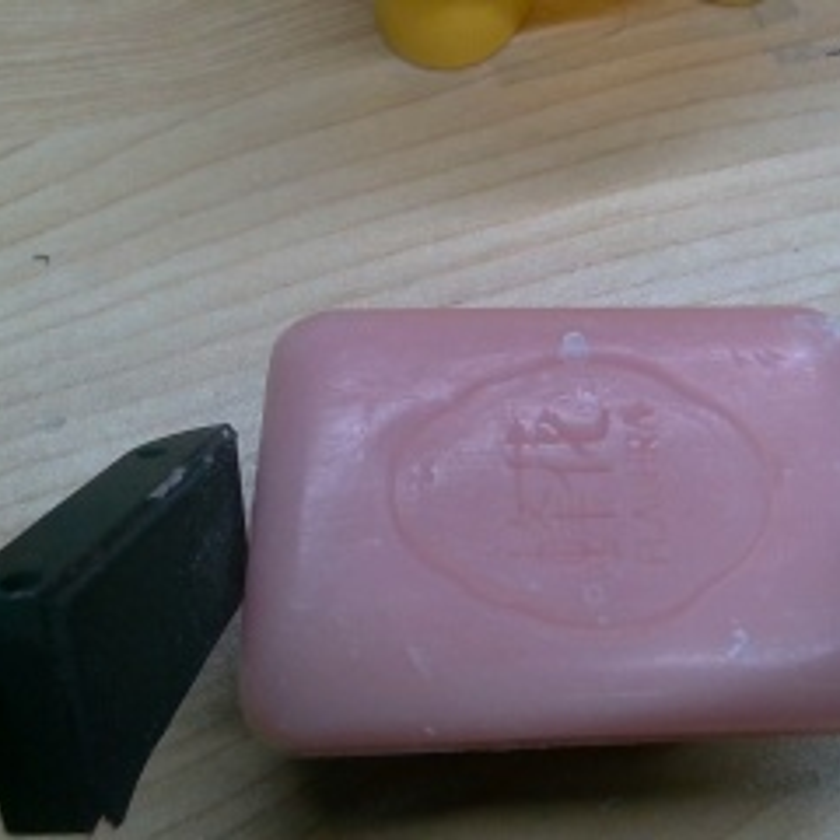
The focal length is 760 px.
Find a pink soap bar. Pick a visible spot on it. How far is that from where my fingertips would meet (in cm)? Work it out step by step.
Where the fingertips would meet: at (565, 471), depth ≈ 11.4 cm
Pink soap bar: at (579, 540), depth ≈ 7.8 cm
Forward = object depth - fingertip depth = 7.8 - 11.4 = -3.6 cm
Right of the fingertips ≈ -0.2 cm
Down from the fingertips ≈ 0.5 cm
Distance = sqrt(forward^2 + right^2 + down^2) = sqrt((-3.6)^2 + (-0.2)^2 + 0.5^2) = 3.6 cm
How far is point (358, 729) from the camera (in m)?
0.07
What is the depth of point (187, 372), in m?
0.12
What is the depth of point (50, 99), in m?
0.14
